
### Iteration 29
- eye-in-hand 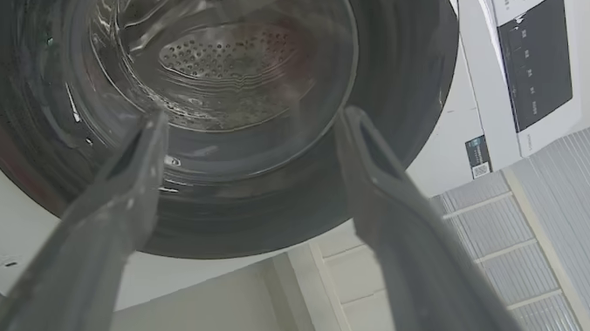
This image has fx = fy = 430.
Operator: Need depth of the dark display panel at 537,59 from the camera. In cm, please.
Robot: about 50.5 cm
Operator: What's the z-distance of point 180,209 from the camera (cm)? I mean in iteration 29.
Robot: about 52.0 cm

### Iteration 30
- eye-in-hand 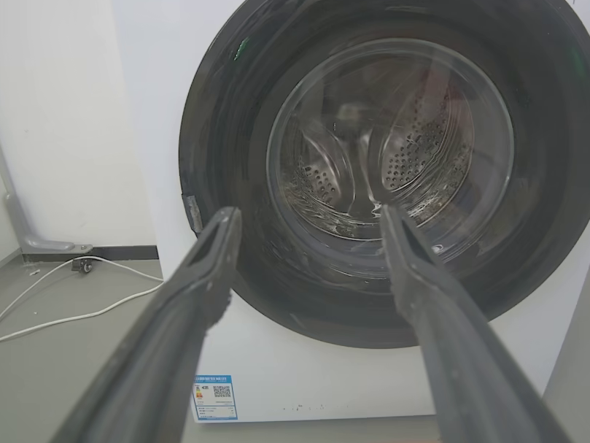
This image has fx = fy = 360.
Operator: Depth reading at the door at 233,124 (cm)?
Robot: about 40.2 cm
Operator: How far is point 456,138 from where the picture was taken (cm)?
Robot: about 44.8 cm
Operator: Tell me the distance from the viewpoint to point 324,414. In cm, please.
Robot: about 64.0 cm
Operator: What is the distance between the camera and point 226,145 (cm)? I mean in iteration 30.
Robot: about 41.1 cm
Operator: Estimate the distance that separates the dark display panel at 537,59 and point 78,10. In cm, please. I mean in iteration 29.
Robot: about 51.0 cm

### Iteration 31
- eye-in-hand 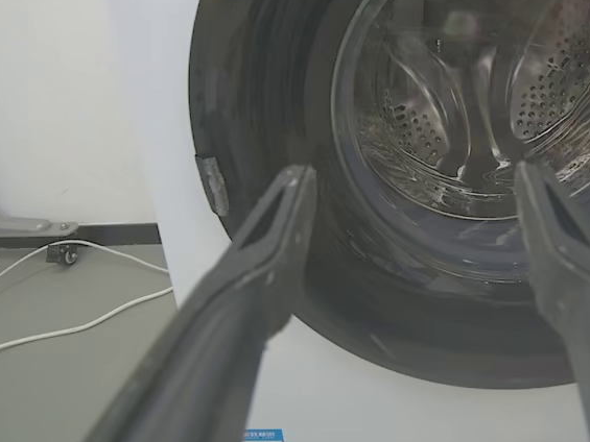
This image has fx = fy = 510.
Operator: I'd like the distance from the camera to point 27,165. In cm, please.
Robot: about 118.0 cm
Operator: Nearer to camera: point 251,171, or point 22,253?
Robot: point 251,171
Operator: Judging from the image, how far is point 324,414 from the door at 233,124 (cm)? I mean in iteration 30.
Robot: about 51.7 cm
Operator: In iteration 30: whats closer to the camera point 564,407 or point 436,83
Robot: point 436,83

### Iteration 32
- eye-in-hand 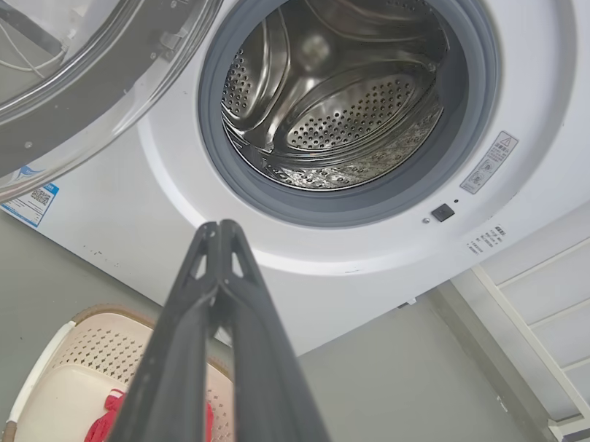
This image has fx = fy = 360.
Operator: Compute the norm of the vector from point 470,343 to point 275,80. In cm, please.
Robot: about 153.7 cm
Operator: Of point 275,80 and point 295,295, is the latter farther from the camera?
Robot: no

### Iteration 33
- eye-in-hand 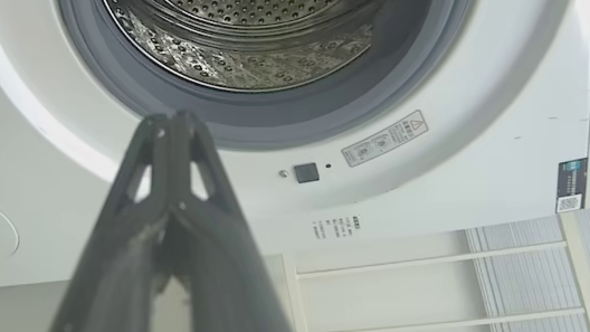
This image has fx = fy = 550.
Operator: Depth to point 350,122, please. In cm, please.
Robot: about 53.8 cm
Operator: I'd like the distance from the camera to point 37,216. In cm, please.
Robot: about 58.5 cm
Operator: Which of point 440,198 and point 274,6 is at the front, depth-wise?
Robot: point 440,198
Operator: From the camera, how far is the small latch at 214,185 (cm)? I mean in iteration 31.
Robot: about 40.4 cm
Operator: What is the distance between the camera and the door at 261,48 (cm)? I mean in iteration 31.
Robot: about 36.0 cm
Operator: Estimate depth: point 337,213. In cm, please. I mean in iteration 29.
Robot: about 52.6 cm
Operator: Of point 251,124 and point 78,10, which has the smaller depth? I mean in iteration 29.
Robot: point 78,10
